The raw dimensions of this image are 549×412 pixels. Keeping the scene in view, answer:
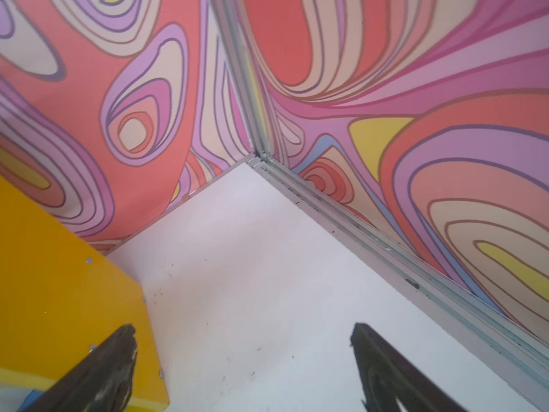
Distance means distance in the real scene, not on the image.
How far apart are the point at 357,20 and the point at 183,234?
17.39 inches

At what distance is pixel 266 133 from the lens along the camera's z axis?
0.598 meters

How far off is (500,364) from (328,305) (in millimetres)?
185

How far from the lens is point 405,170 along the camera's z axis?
314 millimetres

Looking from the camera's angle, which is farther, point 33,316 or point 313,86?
point 313,86

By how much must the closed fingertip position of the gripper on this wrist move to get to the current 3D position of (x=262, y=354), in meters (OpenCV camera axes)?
(-0.007, 0.139, 0.223)

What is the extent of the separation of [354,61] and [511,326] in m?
0.349

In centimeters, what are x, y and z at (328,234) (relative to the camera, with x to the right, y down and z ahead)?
(9.0, 4.7, 41.8)

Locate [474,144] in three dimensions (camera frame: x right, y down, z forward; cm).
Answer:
(18.1, -5.2, 23.7)

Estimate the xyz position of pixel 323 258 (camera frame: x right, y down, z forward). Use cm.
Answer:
(7.6, 8.1, 39.2)

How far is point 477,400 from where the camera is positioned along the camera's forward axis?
0.266m

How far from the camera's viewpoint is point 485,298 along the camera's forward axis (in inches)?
12.99

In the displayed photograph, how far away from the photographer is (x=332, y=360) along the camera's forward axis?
302mm

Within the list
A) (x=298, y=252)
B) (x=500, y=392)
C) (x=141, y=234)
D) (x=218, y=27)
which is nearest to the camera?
(x=500, y=392)

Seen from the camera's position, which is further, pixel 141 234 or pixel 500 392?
pixel 141 234

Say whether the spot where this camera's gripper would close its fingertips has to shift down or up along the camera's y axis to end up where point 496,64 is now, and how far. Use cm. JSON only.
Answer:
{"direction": "up", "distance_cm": 15.0}

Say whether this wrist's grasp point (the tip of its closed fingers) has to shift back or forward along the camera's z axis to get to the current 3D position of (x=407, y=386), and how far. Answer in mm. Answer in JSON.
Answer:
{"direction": "back", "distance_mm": 26}

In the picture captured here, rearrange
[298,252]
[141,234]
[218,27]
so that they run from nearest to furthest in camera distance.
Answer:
[298,252] < [218,27] < [141,234]

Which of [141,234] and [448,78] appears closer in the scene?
[448,78]

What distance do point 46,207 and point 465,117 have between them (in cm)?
67.5

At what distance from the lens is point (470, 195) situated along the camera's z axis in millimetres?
267

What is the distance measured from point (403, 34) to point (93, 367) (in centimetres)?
31.1

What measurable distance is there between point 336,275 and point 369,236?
0.103m

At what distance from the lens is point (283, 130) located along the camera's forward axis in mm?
520

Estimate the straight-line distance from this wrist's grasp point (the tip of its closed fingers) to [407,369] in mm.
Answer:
55

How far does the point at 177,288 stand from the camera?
1.328 ft

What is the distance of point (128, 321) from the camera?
12.27 inches
